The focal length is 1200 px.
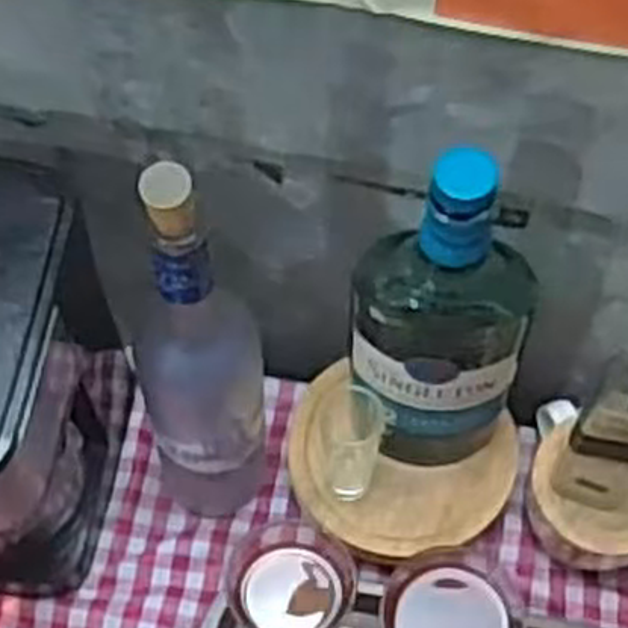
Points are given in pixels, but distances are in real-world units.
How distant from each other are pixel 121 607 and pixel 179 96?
36.2 centimetres

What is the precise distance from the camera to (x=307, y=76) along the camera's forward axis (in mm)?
640

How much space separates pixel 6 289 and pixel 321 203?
204mm

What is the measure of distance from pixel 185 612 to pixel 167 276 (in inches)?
12.49

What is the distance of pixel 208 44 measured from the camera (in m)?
0.638

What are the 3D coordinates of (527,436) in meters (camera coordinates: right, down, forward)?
(0.156, 0.090, 0.875)

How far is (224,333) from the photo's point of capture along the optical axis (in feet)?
2.232

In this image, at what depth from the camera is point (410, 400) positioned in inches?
28.91

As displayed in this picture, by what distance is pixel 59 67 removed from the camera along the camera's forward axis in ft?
2.249

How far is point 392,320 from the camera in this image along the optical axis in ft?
2.241

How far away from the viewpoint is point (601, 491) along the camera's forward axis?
769 mm

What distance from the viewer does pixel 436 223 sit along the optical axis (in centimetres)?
59.6

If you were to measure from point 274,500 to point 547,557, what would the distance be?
0.650 ft

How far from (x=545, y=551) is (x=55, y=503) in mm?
341

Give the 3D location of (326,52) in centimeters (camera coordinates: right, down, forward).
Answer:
(0.6, -13.1, 62.2)

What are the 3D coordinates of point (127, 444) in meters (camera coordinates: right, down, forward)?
(-0.138, 0.097, 0.877)

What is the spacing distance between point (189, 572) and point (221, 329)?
0.236 metres

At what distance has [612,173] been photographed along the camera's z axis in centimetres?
65.3
